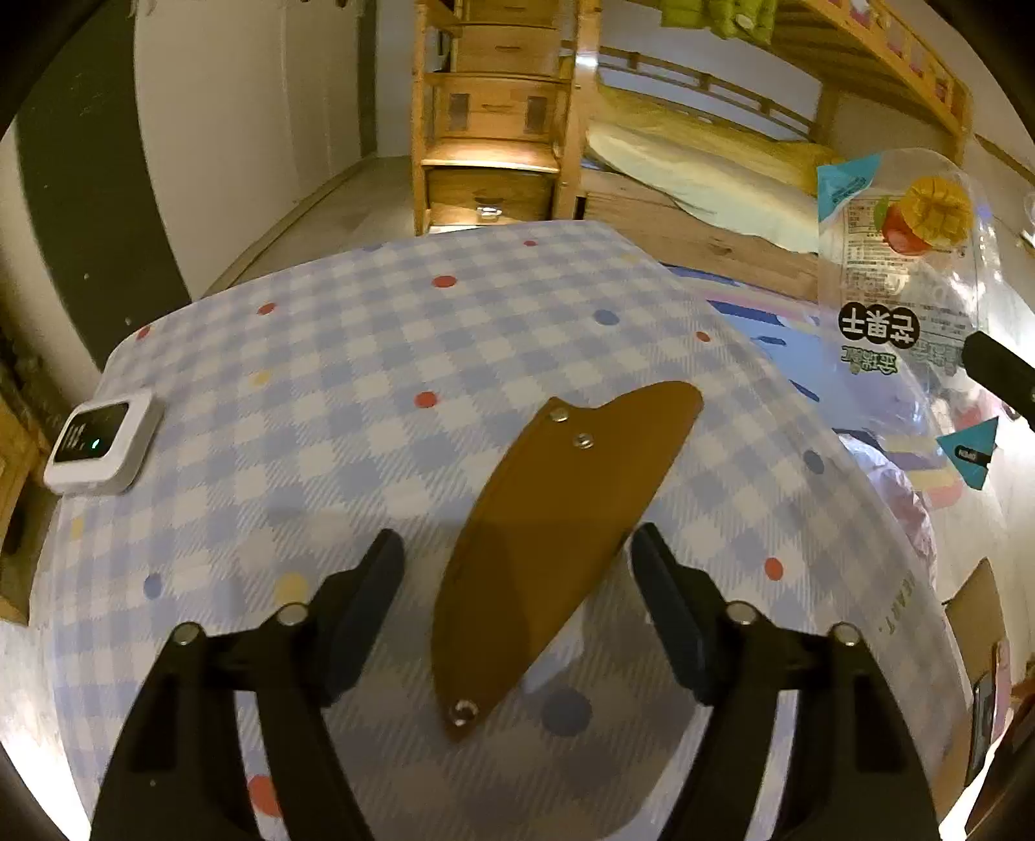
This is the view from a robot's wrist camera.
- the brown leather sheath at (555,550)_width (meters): 0.049
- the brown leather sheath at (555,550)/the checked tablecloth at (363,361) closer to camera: brown leather sheath
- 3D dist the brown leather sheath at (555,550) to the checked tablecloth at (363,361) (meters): 0.125
